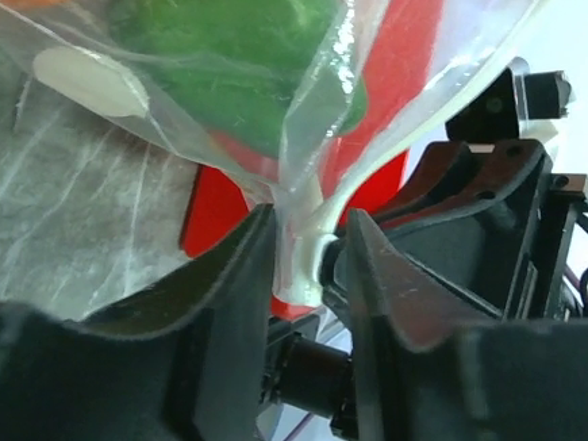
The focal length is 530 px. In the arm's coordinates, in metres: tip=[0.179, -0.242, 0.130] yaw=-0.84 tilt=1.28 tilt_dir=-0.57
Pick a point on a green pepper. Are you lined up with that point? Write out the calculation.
Green pepper: pixel (242, 8)
Going straight down, the gripper lands at: (310, 217)
Error right in the picture ≈ 0.003 m
Error up in the picture ≈ 0.058 m
Picture right, in the arm's axes = (cos(yaw), sin(yaw)) = (cos(-0.84), sin(-0.84)) = (0.667, -0.745)
Picture up, in the arm's axes = (-sin(yaw), cos(yaw)) = (0.745, 0.667)
Move = error right · picture right + error up · picture up = 0.003 · (0.667, -0.745) + 0.058 · (0.745, 0.667) = (0.045, 0.036) m
Target = tip + move = (0.179, -0.242) + (0.045, 0.036) = (0.224, -0.206) m
Length of the move = √(0.045² + 0.036²) = 0.058 m
Lined up (within 0.02 m)? 0.058 ≥ 0.02, so no
